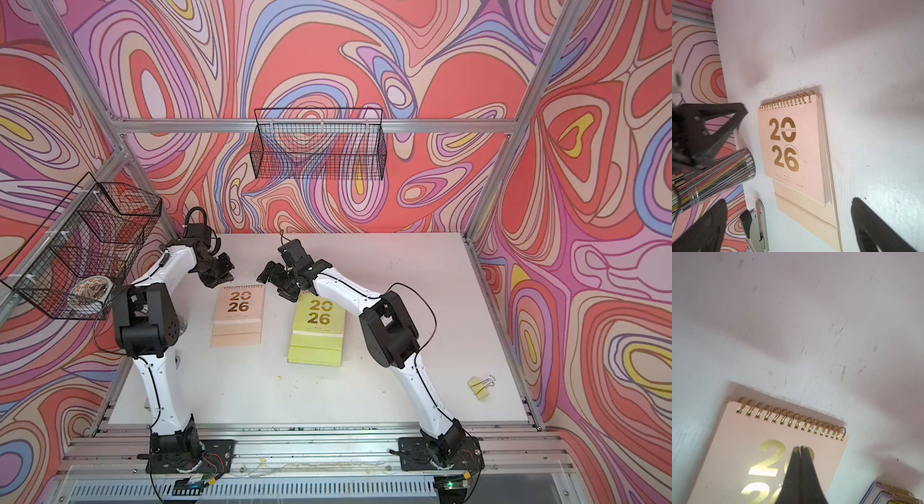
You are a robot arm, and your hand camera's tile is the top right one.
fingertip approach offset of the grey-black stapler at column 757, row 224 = 17 cm
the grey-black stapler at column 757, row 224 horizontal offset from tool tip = left: 9 cm
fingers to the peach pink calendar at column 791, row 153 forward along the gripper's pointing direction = 14 cm
